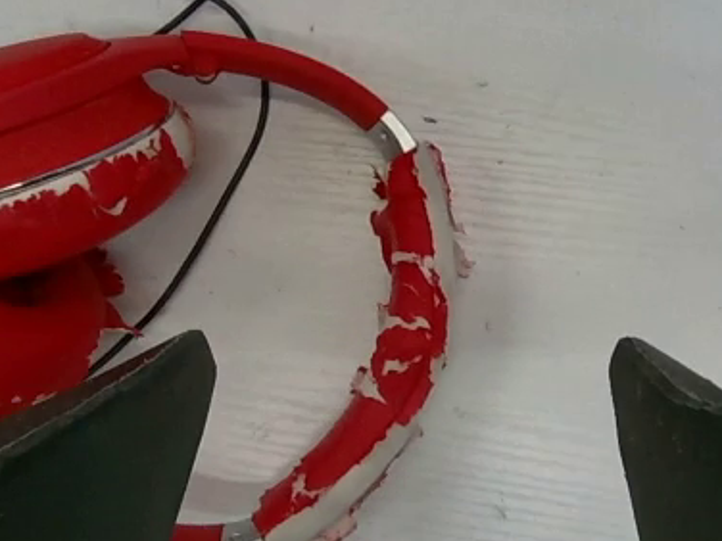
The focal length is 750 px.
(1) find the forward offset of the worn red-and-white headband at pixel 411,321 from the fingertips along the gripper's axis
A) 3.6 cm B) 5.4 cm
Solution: B
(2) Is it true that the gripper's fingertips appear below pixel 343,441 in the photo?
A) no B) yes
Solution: A
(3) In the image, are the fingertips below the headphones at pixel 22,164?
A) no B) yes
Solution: B
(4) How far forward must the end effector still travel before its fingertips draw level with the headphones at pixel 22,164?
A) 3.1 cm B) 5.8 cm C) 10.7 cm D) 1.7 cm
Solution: B
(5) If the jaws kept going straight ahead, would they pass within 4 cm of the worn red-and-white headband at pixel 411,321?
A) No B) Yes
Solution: A
